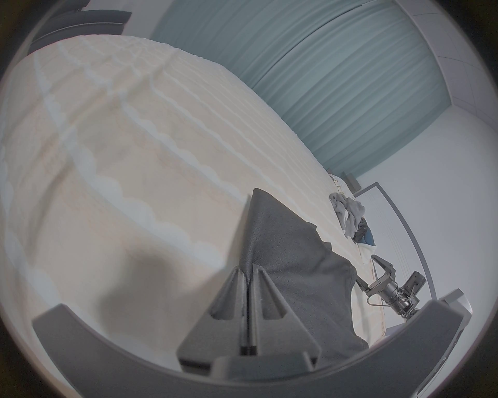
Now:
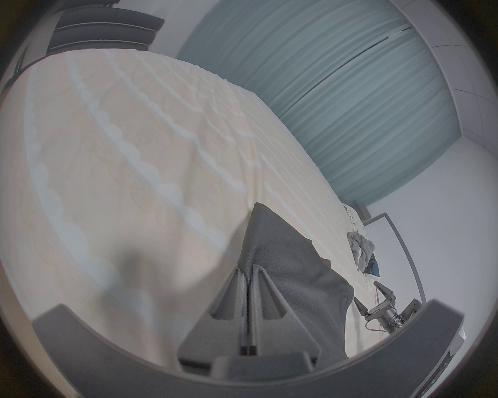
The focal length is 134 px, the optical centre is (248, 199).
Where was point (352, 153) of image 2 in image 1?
[335, 121]
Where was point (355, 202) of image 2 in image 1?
[344, 174]
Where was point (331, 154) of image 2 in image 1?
[312, 123]
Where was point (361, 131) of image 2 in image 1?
[342, 96]
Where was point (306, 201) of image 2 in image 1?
[245, 129]
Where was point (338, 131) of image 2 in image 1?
[317, 97]
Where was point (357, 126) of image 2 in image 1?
[338, 91]
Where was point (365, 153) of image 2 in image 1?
[349, 120]
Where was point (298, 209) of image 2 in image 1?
[217, 124]
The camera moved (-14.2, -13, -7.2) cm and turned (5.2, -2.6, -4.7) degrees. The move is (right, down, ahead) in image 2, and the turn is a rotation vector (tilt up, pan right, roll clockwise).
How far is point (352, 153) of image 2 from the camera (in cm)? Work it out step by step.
Match in image 1: (335, 121)
Lens distortion: too large to triangulate
Estimated depth ≈ 125.1 cm
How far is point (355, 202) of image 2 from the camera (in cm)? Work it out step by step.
Match in image 1: (344, 174)
Lens distortion: too large to triangulate
Estimated depth ≈ 158.9 cm
